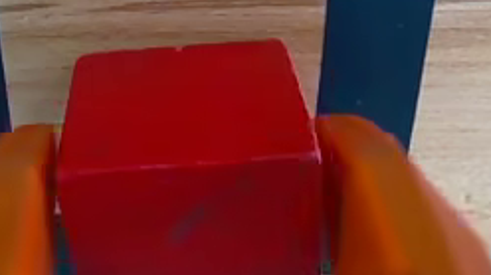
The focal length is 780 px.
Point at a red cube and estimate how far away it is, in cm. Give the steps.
Pixel: (191, 159)
Edge pixels: (60, 205), (319, 188)
Span in pixels = √((319 - 60)² + (205 - 188)²) = 260 px
Real span ≈ 3.9 cm
Depth = focal length × real span / span in pixels = 780 × 3.9 / 260 = 11.7 cm
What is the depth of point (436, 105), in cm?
15.5
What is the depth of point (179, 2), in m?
0.145
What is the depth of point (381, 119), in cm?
15.7
